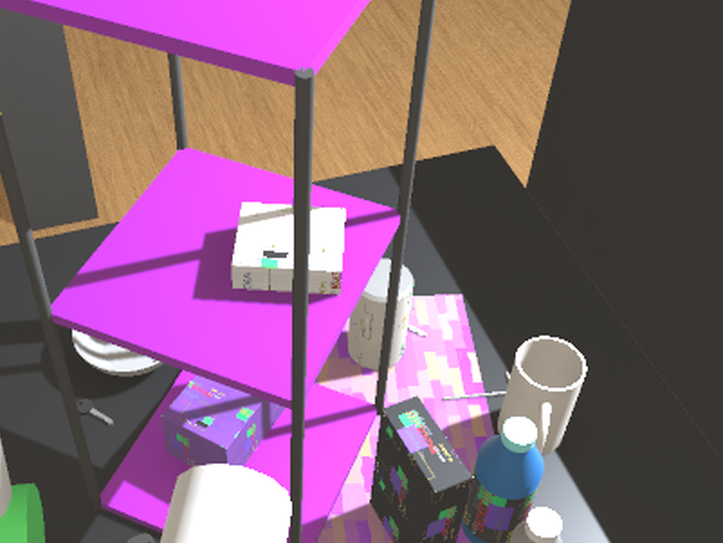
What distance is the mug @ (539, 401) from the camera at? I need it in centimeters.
99.8 cm
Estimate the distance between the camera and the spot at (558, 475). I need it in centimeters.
104.9 cm
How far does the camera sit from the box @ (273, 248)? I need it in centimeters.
79.5 cm
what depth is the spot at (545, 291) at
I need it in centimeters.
123.6 cm
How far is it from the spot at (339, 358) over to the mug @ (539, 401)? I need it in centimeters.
25.1 cm
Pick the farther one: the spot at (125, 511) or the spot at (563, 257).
the spot at (563, 257)
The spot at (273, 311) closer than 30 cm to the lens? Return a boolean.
false
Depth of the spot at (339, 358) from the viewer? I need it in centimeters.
114.1 cm
